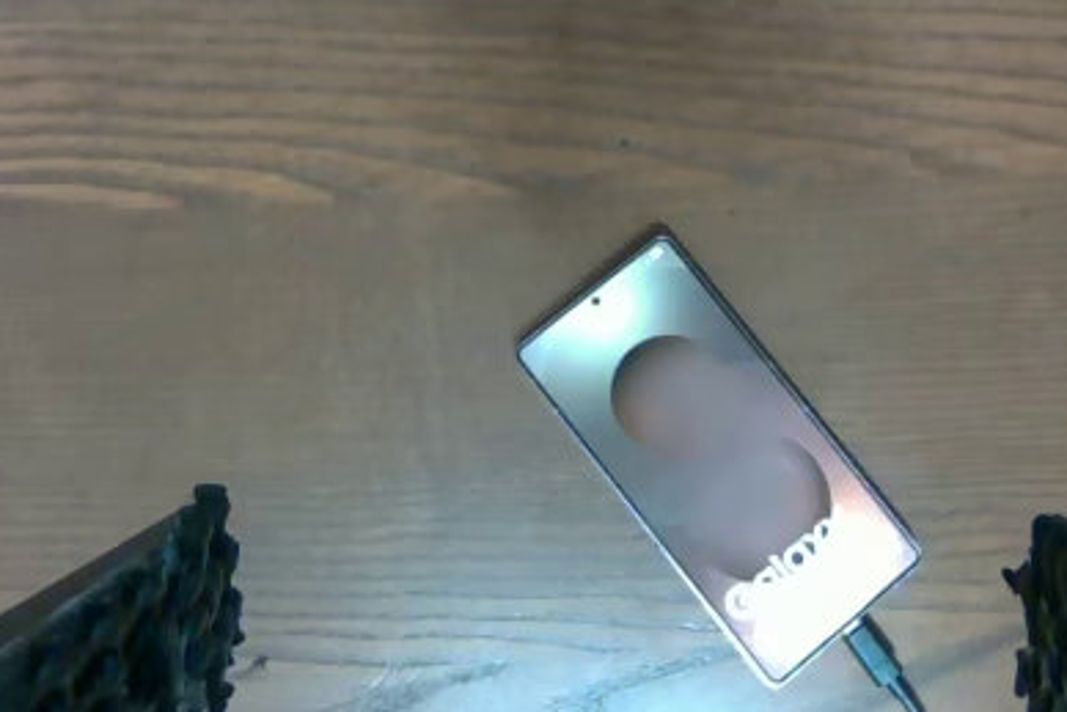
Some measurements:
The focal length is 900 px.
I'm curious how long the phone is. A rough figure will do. About 16 cm
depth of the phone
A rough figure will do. About 34 cm
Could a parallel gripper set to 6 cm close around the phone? No
